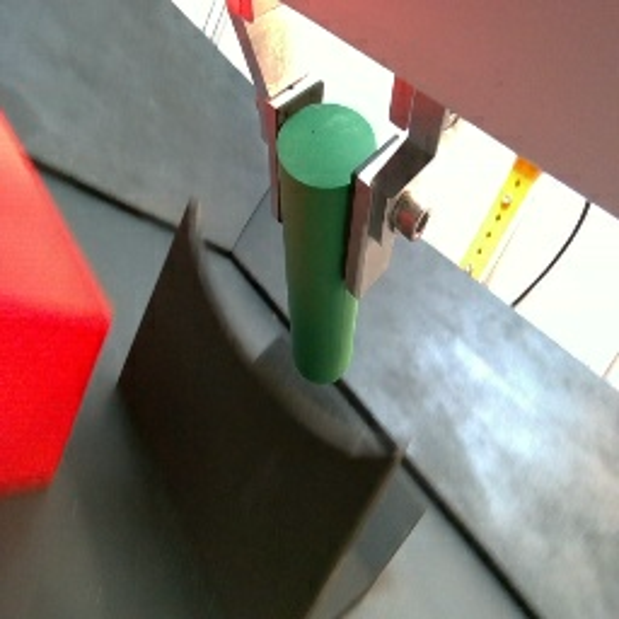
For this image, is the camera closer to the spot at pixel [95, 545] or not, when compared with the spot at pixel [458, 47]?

no

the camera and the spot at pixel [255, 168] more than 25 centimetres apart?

yes

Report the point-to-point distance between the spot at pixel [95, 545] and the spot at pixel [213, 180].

38.3 centimetres

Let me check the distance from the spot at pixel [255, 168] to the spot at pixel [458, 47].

48.2 centimetres

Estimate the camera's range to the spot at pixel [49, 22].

31.8 centimetres

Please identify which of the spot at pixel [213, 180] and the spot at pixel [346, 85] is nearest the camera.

the spot at pixel [213, 180]

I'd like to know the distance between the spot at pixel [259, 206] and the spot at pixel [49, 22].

26.6 centimetres

